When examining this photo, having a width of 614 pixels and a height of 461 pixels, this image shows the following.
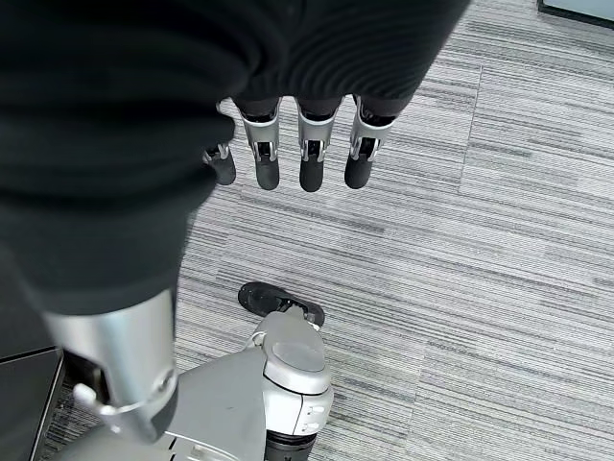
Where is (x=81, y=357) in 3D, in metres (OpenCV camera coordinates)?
(-0.045, 0.024, 0.065)

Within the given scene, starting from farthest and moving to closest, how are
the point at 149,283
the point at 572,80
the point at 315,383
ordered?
the point at 572,80 → the point at 315,383 → the point at 149,283

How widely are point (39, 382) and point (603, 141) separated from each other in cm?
106.6

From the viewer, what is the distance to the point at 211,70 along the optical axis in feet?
0.182

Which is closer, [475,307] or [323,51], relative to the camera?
[323,51]

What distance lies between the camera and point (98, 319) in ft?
0.194

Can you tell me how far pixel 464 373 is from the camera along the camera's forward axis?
569 mm

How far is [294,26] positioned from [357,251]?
1.931 feet

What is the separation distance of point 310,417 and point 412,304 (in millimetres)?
395

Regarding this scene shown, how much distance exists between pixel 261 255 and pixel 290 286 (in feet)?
0.299

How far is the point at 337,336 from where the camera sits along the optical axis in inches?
23.84

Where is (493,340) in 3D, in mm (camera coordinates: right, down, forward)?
(388, 181, 572)

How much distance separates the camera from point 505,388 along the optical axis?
55.8 centimetres

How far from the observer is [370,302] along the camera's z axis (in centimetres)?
60.8

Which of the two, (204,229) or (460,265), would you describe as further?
(204,229)

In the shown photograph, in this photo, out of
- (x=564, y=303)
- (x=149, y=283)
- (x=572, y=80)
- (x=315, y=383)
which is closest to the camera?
(x=149, y=283)

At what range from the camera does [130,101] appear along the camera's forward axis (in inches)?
1.82

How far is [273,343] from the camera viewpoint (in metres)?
0.312

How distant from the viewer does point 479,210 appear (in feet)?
2.007

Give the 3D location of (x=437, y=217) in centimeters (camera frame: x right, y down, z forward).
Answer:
(30.4, -5.7, 61.9)

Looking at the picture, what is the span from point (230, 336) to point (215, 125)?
61.8 centimetres

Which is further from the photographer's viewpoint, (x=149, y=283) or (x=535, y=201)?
(x=535, y=201)

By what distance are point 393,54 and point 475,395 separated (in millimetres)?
673
